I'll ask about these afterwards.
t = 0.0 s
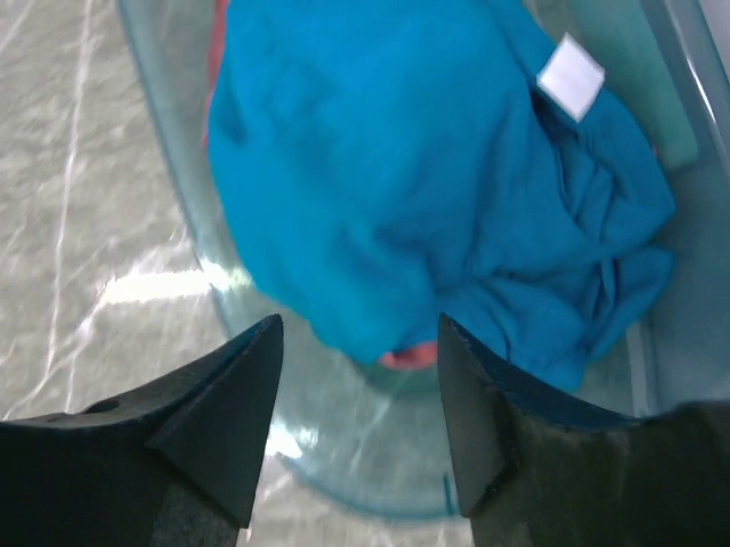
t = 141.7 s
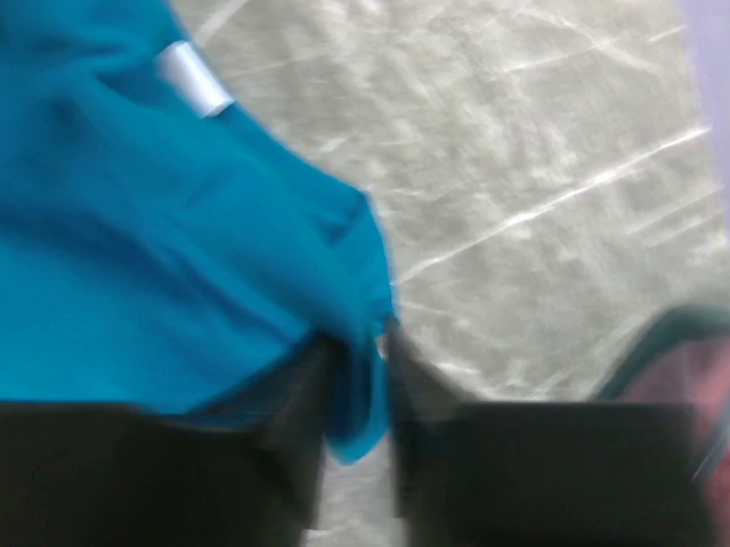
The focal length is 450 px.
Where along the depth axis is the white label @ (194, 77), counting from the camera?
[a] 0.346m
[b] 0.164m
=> b
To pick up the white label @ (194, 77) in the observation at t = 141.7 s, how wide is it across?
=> 0.014m
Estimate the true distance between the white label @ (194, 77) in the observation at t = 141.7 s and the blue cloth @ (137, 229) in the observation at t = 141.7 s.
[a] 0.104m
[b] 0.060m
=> b
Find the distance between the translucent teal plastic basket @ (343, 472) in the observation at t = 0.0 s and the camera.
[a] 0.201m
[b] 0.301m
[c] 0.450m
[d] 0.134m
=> b
